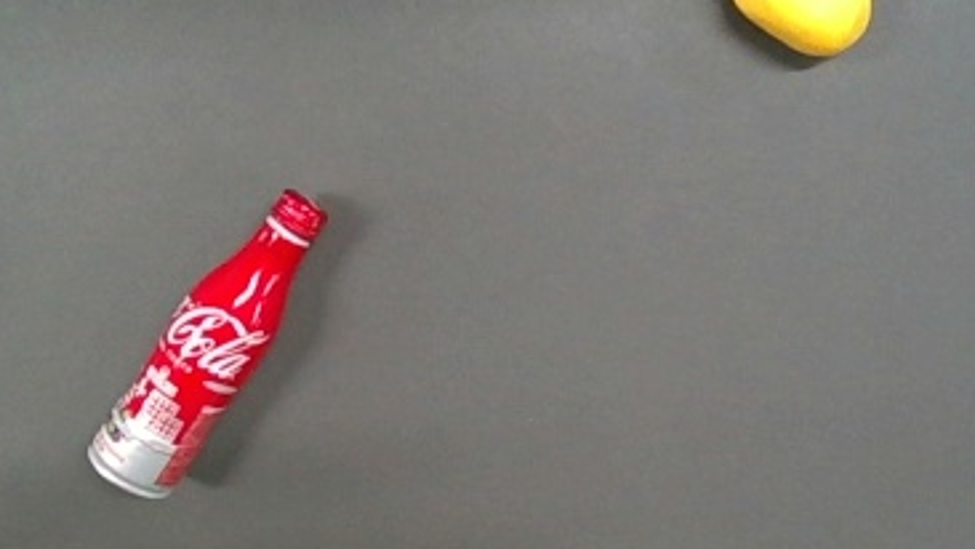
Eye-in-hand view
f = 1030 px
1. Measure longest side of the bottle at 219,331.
18.8 cm
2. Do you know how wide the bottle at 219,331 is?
5.0 cm
